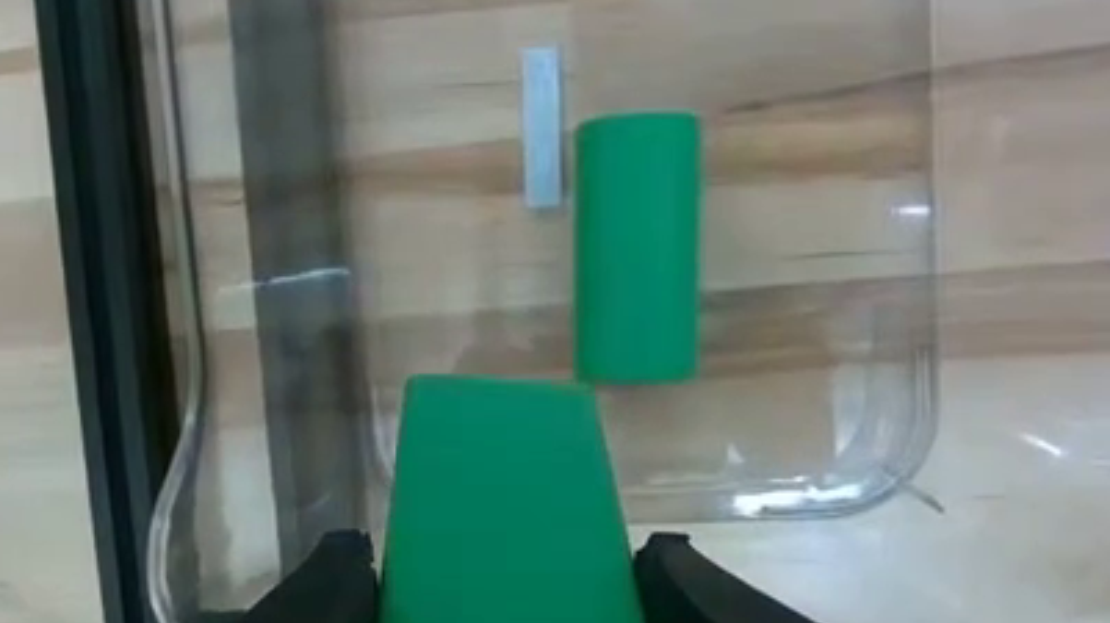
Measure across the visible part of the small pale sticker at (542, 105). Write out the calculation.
True span ≈ 4.1 cm
Edges: (542, 48), (542, 209)
Apparent span = 209 − 48 = 161 px
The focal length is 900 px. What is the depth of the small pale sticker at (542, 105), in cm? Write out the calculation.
Depth = focal length × true span / apparent span = 900 × 4.1 / 161 = 22.9 cm
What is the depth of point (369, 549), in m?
0.101
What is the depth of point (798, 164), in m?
0.221
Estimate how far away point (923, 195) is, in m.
0.216
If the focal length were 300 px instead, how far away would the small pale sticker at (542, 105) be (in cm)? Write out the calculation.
Depth = focal length × true span / apparent span = 300 × 4.1 / 161 = 7.6 cm
